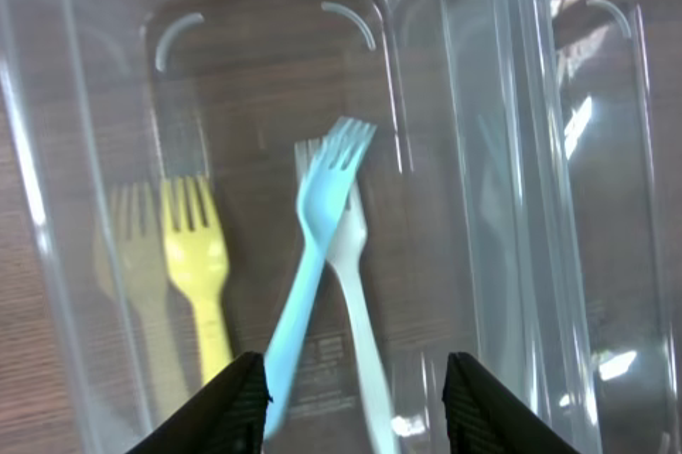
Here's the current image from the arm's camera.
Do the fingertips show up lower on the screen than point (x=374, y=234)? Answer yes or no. Yes.
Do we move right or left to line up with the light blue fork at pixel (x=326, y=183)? Left, I think.
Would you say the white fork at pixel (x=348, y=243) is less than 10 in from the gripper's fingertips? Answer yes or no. Yes.
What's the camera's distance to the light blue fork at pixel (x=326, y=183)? The camera is 8.7 in from the light blue fork at pixel (x=326, y=183).
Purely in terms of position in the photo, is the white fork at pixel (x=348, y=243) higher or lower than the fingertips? The white fork at pixel (x=348, y=243) is higher in the photo.
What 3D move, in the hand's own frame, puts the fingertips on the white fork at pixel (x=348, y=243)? The fingertips will meet the white fork at pixel (x=348, y=243) after a gripper-frame move of 0.2 in left, 1.7 in down and 5.0 in forward.
